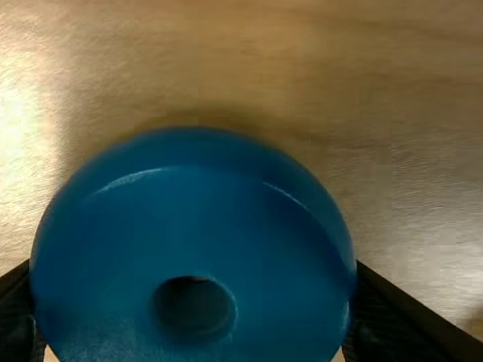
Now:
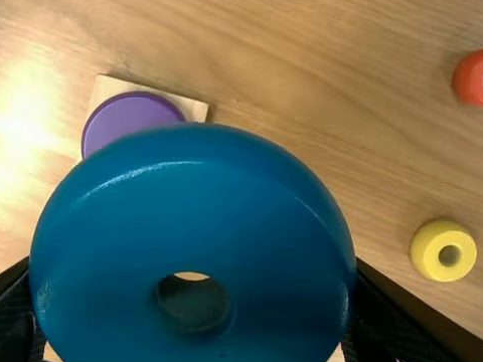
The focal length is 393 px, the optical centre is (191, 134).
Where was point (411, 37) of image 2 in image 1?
out of view
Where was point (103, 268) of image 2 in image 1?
moved
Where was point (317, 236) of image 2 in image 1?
on the gripper
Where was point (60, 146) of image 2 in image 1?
out of view
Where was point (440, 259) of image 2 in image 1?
out of view
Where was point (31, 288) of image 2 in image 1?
on the gripper
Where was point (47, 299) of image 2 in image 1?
on the gripper
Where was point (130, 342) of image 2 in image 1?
moved
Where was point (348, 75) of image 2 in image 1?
[110, 28]
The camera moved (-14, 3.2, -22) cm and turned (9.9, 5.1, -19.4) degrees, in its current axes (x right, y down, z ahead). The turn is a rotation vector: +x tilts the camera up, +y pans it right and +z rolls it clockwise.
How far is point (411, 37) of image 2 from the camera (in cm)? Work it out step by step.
Match in image 1: out of view, so can't triangulate
Depth by eye ≈ 30.0 cm
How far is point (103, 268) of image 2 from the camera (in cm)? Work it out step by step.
Match in image 1: it moved, so can't triangulate
Depth by eye ≈ 7.5 cm
